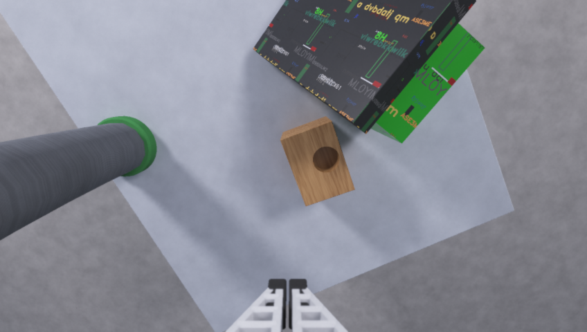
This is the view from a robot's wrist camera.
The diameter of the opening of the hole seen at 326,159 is 1.3 inches.
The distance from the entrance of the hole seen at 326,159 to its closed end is 0.7 inches.
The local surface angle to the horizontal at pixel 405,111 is 0°.
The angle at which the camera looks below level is 76°.
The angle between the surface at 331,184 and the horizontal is 0°.
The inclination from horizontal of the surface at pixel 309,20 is 49°.
